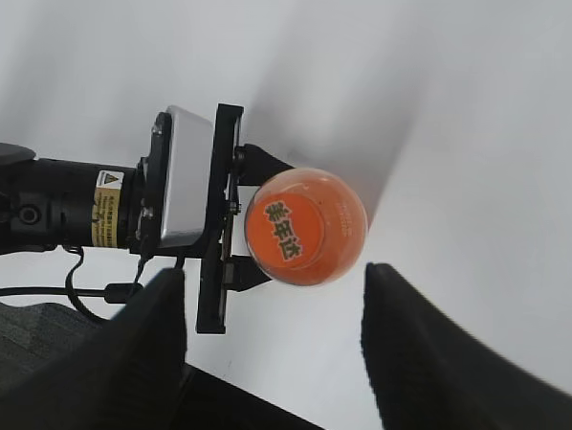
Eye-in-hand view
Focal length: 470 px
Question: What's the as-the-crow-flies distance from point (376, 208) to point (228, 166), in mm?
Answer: 146 mm or so.

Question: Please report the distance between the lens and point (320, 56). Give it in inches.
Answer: Estimated at 16.4 in.

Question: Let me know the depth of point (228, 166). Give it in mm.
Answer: Approximately 326 mm.

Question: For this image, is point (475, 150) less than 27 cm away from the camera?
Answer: No

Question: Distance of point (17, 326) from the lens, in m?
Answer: Somewhere near 1.428 m.

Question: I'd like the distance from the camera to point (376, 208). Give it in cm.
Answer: It's 40.6 cm away.

